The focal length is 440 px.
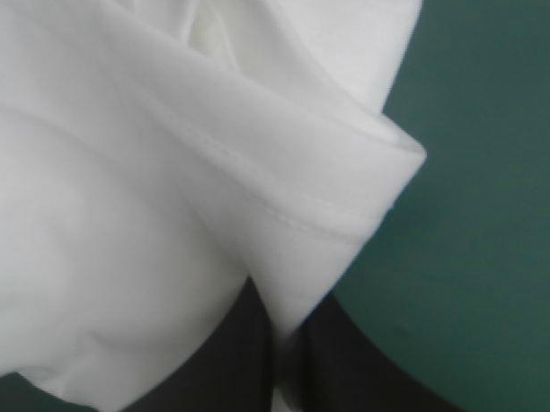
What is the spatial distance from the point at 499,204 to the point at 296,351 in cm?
11.6

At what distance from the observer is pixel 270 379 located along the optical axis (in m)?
0.100

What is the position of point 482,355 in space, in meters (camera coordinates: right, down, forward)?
(0.087, 0.063, 0.192)

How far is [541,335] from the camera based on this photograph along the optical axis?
18.7 cm

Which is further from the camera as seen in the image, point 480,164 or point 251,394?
point 480,164

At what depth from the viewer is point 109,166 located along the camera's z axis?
152mm

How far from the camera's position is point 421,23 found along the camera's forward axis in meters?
0.162

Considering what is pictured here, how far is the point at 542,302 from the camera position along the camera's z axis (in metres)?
0.184

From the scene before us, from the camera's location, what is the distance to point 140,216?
150 millimetres

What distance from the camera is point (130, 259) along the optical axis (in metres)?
0.149

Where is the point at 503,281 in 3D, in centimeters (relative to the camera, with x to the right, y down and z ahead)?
(9.3, 3.1, 18.4)

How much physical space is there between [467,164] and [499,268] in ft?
0.149

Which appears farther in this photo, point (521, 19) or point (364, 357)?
point (521, 19)

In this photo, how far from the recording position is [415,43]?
0.538ft

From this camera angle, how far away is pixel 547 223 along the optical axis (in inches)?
6.96

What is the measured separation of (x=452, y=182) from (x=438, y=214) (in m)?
0.014

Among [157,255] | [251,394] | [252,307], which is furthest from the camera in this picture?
[157,255]

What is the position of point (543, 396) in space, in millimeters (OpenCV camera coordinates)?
(114, 81, 193)

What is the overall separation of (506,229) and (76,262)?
0.528 feet

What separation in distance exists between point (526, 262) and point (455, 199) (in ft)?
0.128

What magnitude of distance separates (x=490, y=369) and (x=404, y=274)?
56mm

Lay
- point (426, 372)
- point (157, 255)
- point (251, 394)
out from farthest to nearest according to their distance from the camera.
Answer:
point (426, 372), point (157, 255), point (251, 394)
